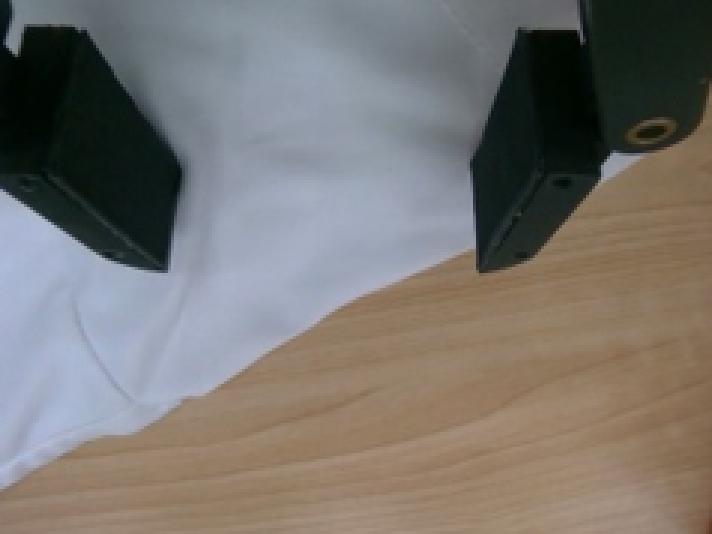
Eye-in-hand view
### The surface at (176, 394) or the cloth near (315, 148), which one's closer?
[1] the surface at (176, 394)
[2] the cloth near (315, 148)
[2]

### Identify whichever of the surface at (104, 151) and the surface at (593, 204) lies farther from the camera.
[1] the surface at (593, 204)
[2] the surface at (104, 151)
[1]

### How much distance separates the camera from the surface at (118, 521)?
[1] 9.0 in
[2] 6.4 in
[2]

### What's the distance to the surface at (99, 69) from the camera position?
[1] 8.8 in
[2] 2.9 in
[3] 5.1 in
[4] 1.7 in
[2]

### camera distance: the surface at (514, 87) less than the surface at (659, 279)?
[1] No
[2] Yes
[2]

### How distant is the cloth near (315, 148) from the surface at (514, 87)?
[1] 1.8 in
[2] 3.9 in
[1]

